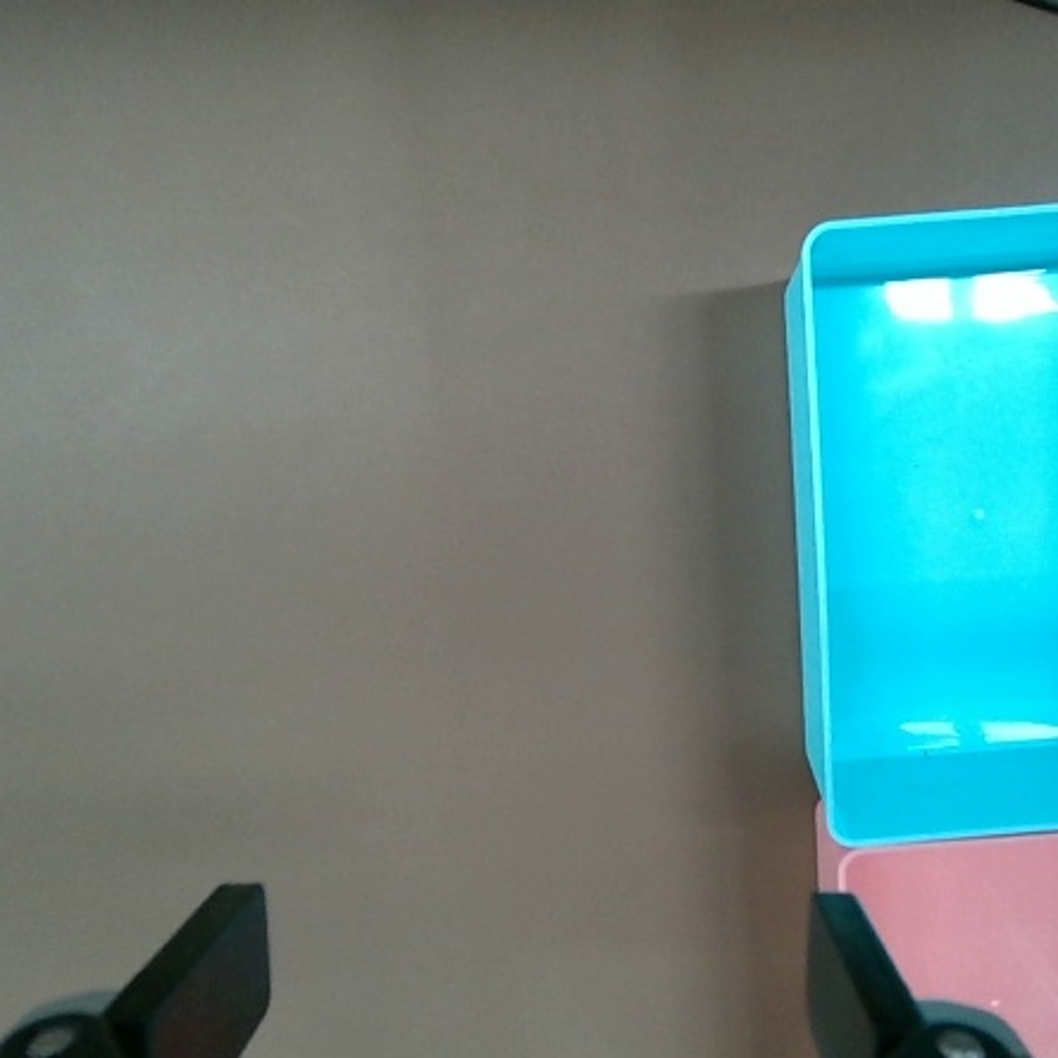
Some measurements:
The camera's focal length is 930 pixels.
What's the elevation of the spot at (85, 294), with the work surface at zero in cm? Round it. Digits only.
0
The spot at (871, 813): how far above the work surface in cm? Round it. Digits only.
7
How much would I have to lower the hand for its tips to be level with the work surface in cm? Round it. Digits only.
41
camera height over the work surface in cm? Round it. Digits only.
56
